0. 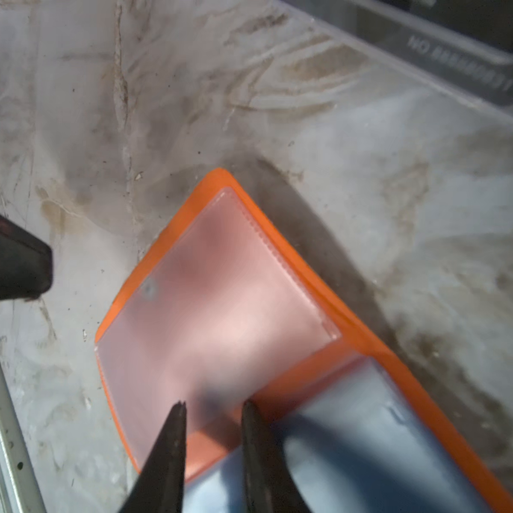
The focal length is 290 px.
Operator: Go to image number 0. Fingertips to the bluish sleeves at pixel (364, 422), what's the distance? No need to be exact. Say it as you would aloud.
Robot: Five centimetres
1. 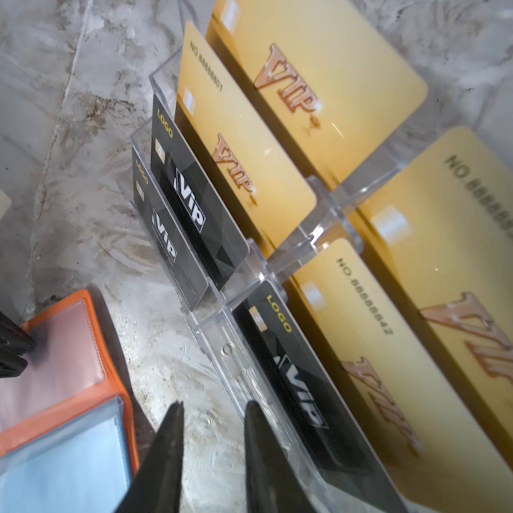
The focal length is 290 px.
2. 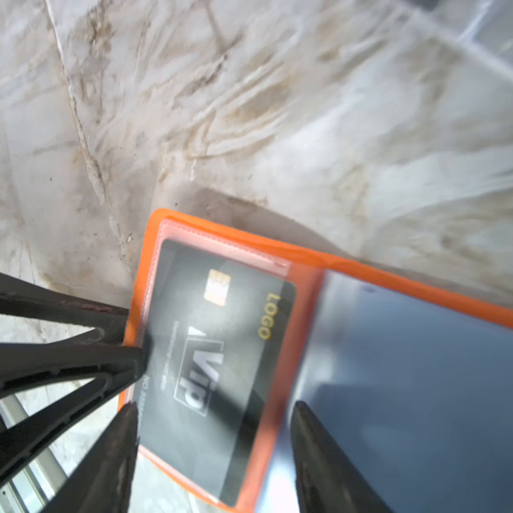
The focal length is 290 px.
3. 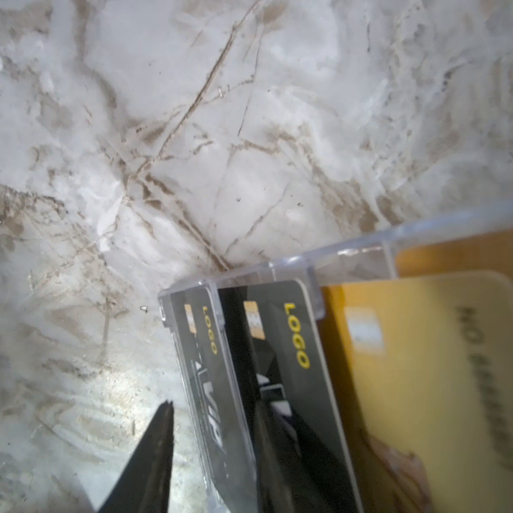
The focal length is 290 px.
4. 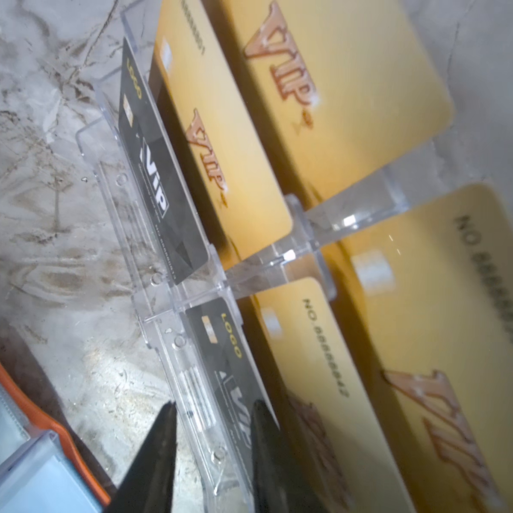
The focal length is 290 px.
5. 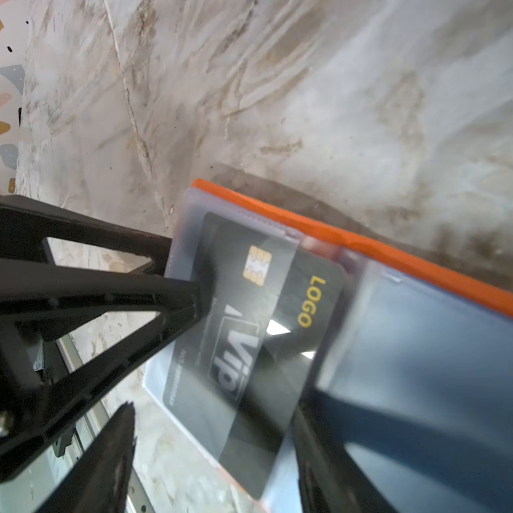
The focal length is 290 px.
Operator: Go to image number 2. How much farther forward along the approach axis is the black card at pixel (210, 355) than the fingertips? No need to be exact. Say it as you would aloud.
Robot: Two centimetres
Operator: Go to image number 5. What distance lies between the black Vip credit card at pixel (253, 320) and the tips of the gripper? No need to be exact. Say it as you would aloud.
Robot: Three centimetres
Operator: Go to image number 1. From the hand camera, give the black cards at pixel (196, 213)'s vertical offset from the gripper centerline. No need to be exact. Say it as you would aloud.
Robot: Four centimetres up
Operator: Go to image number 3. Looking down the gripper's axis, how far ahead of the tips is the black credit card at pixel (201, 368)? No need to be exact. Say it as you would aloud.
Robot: Two centimetres
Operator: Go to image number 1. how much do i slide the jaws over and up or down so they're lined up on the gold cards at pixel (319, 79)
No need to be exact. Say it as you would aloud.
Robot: Three centimetres to the right, nine centimetres up
